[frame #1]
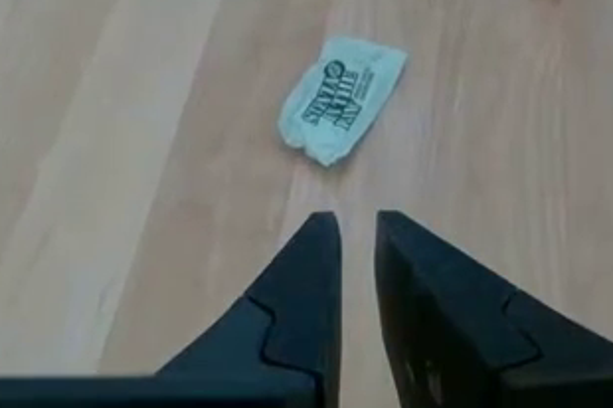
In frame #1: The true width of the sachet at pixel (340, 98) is 3.2 cm.
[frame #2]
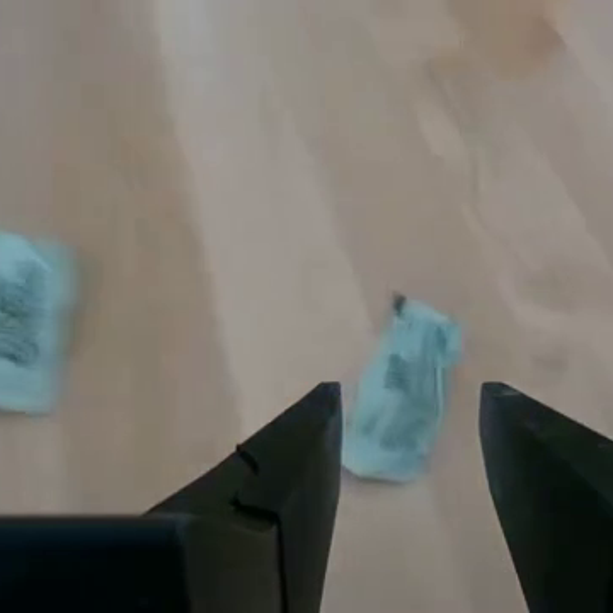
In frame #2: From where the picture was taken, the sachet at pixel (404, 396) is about 16.6 cm away.
